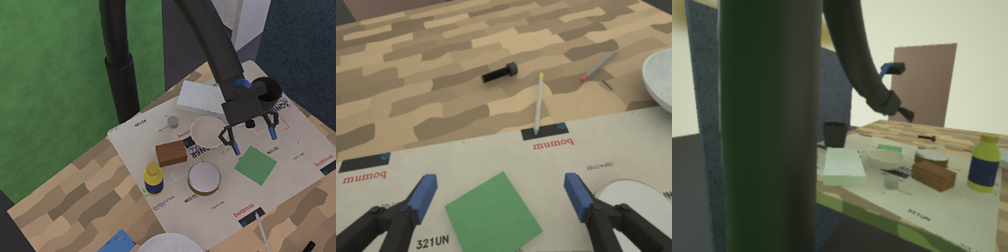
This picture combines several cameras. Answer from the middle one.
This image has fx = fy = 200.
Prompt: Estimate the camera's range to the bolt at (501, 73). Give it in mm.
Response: The depth is 372 mm.

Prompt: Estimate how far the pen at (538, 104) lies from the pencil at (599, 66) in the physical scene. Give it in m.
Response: The distance is about 0.153 m.

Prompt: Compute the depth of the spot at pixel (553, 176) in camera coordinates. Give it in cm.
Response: I'd estimate 26.3 cm.

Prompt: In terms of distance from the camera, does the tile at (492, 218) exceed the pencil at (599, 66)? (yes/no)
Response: No.

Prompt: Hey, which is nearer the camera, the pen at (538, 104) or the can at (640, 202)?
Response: Going with the can.

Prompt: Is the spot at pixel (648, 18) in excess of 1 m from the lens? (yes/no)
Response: No.

